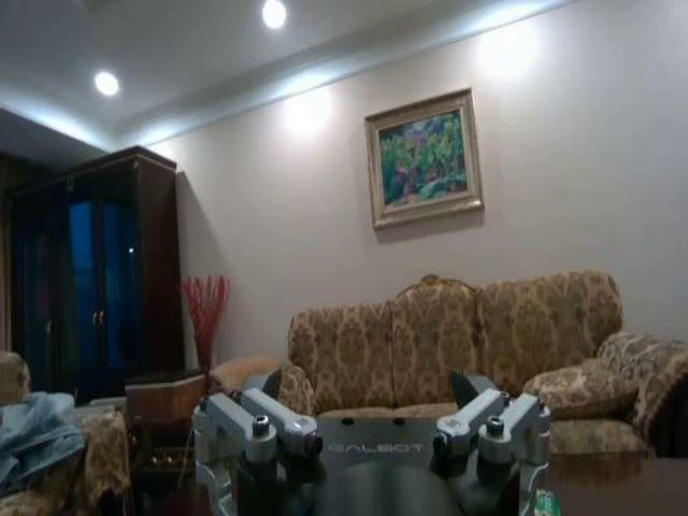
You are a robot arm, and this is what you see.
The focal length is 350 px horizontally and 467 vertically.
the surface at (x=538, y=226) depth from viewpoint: 2.35 m
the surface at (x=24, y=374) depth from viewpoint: 1.71 m
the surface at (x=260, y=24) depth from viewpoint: 2.58 m
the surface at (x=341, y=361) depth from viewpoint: 2.34 m
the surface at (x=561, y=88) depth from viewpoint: 2.35 m
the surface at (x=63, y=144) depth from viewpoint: 3.21 m
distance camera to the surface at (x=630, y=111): 2.22 m
